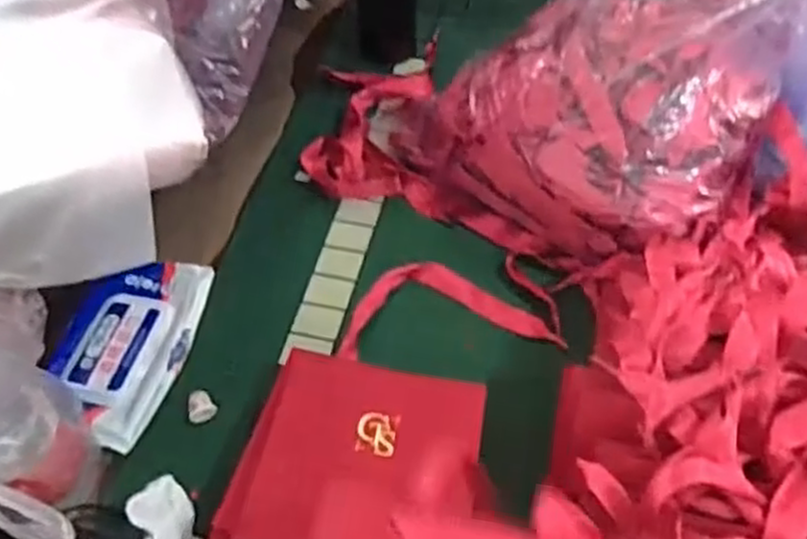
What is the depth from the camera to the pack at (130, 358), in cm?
61.6
